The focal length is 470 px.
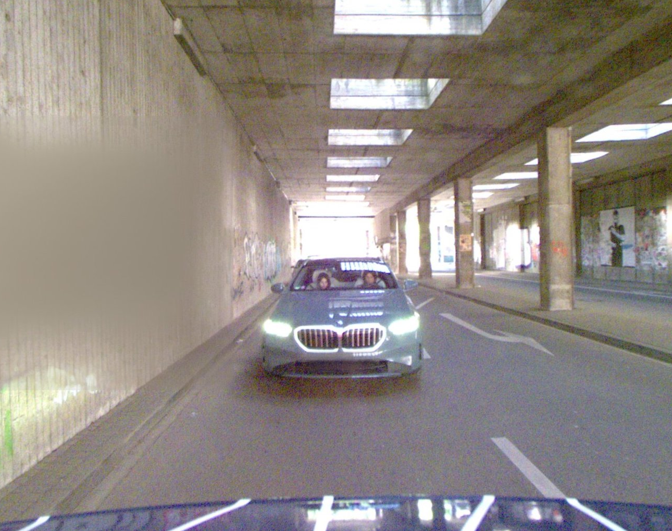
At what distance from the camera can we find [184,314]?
23.3ft

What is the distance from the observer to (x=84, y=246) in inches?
165

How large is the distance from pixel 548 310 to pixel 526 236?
22.5 metres

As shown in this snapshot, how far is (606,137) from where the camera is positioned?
14.9 meters

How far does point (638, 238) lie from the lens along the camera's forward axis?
20.5 m

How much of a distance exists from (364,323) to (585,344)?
4.76 metres

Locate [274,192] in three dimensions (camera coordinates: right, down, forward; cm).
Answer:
(-274, -319, 2049)

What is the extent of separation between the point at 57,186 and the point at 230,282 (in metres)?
7.03

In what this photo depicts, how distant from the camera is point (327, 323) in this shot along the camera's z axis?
552 cm

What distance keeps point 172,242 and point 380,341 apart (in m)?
3.38

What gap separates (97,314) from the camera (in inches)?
172

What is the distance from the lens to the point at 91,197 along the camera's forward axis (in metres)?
4.34

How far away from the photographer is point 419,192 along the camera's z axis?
24.6 m

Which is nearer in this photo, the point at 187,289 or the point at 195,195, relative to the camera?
the point at 187,289

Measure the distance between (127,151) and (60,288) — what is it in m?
1.99

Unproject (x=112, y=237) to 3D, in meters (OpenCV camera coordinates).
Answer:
(-2.28, -0.28, 4.77)

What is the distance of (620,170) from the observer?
21.0 metres

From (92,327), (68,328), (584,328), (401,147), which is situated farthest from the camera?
(401,147)

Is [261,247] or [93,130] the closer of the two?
[93,130]

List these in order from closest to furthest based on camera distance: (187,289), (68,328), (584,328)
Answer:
(68,328) < (187,289) < (584,328)

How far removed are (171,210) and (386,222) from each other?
32213 mm

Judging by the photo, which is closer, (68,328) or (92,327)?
(68,328)

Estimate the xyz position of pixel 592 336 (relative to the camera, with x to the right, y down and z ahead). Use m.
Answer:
(4.35, 1.20, 8.18)
